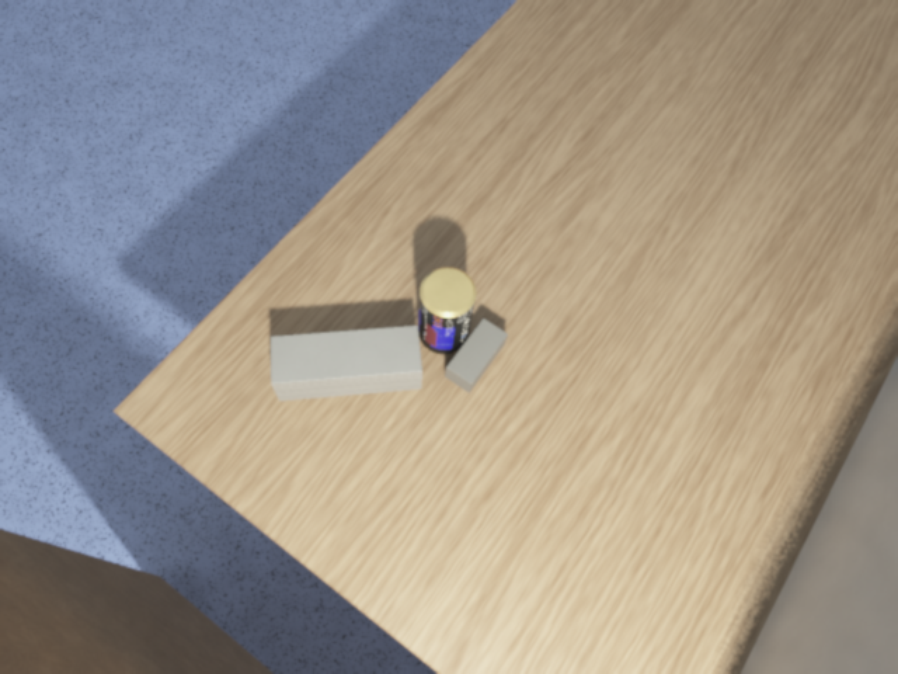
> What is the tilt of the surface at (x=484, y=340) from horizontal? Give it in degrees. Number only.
0
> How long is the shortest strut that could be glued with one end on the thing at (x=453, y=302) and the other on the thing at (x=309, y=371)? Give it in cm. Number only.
0.6
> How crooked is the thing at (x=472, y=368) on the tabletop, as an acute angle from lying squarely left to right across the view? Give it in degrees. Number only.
55
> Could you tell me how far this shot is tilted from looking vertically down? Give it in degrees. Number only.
24
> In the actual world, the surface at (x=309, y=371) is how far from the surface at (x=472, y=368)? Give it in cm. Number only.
19.8
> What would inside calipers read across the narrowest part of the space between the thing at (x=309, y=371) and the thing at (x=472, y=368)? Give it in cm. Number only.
3.2
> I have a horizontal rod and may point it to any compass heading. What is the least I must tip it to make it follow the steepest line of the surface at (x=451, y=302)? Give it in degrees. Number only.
0
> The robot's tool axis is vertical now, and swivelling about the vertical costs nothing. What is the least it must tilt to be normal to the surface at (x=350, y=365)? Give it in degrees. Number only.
0
